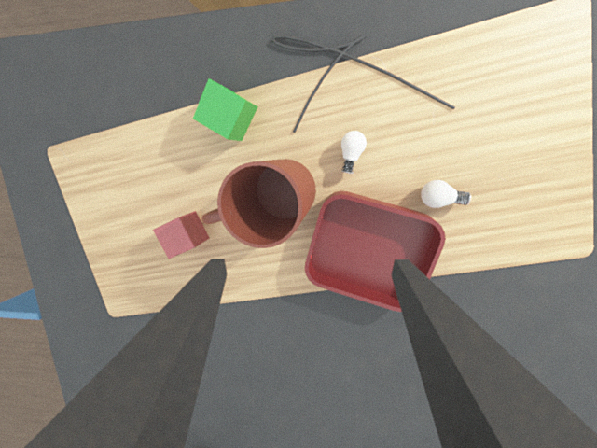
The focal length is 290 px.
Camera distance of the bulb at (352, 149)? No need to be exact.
286 mm.
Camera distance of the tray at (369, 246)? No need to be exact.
327 mm.
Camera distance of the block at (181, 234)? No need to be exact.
322 mm.
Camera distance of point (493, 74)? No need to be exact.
272 mm.
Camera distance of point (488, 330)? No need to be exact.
333 mm.
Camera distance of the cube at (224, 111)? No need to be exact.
279 mm.
